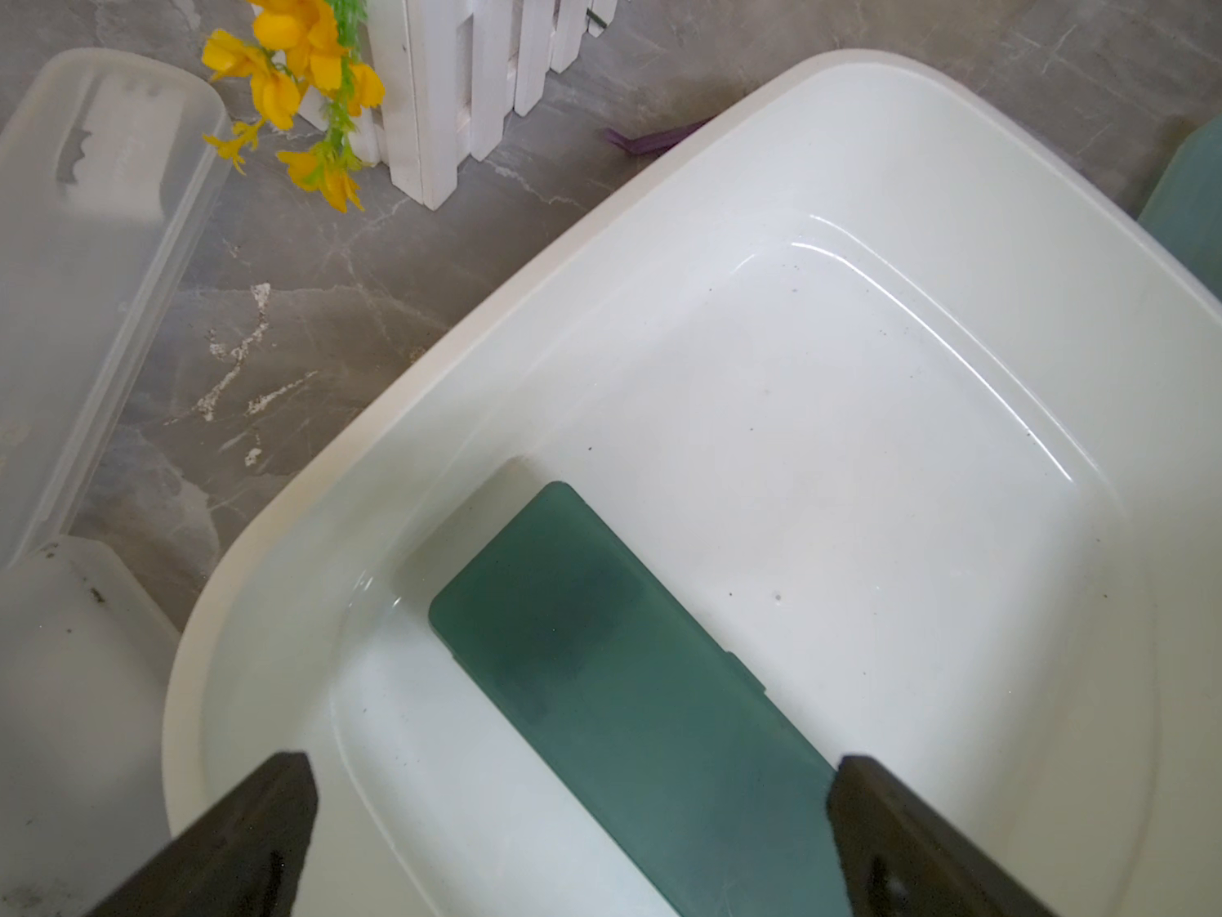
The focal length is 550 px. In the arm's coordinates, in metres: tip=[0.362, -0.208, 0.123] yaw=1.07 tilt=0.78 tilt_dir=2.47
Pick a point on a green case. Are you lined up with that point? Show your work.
Green case: at (648, 717)
Going straight down, the gripper lands at: (516, 721)
Gap right in the picture ≈ 0.046 m
Gap up in the picture ≈ 0.000 m
Picture right, in the arm's axes = (cos(yaw), sin(yaw)) = (cos(1.07), sin(1.07)) = (0.480, 0.877)
Picture up, in the arm's axes = (-sin(yaw), cos(yaw)) = (-0.877, 0.480)
Move = gap right × picture right + gap up × picture up = 0.046 × (0.480, 0.877) + 0.000 × (-0.877, 0.480) = (0.022, 0.040) m
Goal = tip + move = (0.362, -0.208) + (0.022, 0.040) = (0.384, -0.168) m
Distance to move = √(0.022² + 0.040²) = 0.046 m
Lined up (within 0.02 m)? 0.046 ≥ 0.02, so no
